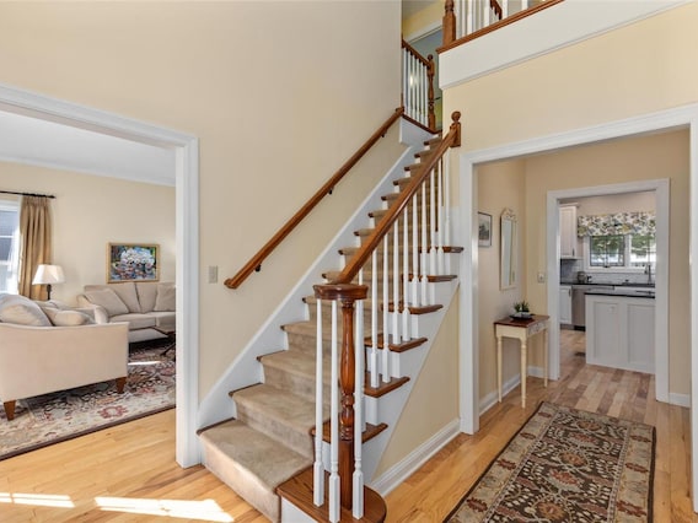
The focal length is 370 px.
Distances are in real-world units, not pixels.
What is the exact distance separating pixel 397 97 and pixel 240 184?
2.51 meters

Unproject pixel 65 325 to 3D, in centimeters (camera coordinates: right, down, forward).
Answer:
(-260, 59, 323)

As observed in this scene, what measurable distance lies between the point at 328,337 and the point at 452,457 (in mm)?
1143

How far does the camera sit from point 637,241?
6.58 m

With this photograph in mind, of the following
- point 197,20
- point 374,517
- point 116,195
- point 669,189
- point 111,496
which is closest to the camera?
point 374,517

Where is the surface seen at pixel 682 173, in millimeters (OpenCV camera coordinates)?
(3105, -822, 3578)

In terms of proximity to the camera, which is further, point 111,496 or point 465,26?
point 465,26

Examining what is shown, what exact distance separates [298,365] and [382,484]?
2.90ft

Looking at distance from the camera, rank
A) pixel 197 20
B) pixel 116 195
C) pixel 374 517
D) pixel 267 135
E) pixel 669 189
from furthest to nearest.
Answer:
pixel 116 195 → pixel 669 189 → pixel 267 135 → pixel 197 20 → pixel 374 517

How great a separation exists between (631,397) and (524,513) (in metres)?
2.51

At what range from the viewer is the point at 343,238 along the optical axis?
349cm

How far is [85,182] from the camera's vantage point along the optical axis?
5.62 meters

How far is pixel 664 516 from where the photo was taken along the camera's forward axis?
1970 millimetres

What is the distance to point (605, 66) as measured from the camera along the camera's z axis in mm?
2355

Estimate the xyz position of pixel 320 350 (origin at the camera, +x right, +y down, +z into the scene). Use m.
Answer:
(-0.14, 0.41, 1.67)

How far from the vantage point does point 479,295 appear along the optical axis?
3301mm

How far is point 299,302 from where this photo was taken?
3057 mm

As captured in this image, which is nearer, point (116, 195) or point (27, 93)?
point (27, 93)

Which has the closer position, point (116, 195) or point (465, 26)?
point (465, 26)

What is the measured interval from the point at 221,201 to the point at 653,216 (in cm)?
707

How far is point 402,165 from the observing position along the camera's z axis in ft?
14.2

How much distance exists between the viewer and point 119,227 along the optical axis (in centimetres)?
602

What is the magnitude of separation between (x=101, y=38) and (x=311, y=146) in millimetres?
1652
